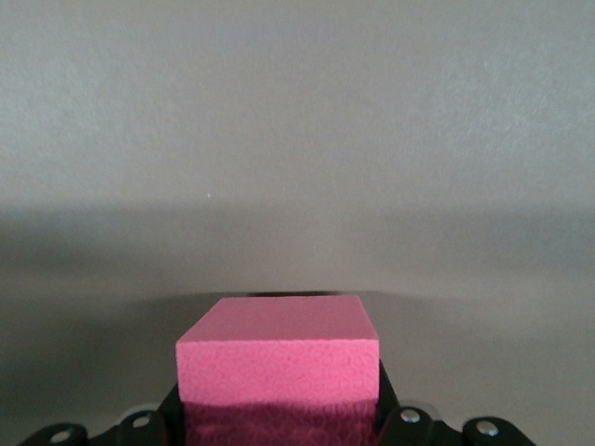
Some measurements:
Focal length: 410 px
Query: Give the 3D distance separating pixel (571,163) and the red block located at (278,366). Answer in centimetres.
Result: 16 centimetres
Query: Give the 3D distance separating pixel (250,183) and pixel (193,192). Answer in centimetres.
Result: 3 centimetres
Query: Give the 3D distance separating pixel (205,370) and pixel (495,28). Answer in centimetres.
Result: 18 centimetres
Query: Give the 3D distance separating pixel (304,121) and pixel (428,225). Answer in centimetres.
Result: 8 centimetres
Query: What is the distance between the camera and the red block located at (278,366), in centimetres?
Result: 12 centimetres
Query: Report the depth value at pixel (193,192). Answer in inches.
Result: 8 inches
